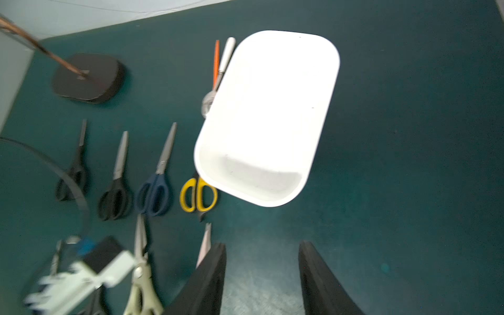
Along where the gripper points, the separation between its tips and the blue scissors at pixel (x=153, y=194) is 0.197 m.
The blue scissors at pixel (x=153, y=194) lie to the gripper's left.
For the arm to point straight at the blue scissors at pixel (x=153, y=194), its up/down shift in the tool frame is 0.118 m down.
